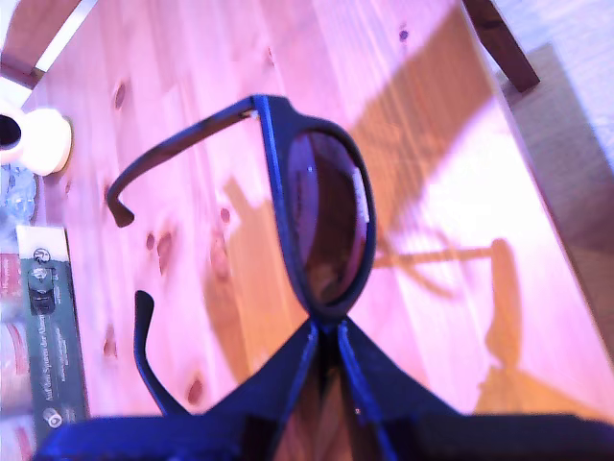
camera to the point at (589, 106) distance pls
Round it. 0.83 meters.
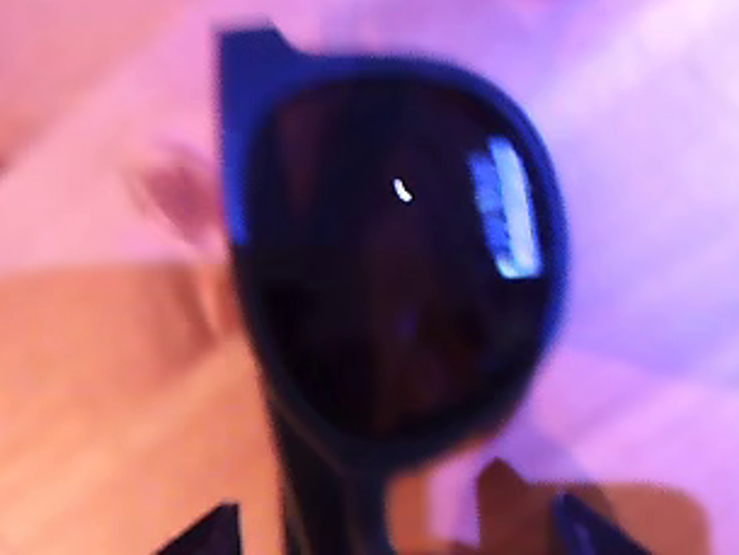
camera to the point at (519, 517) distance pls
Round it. 0.17 meters.
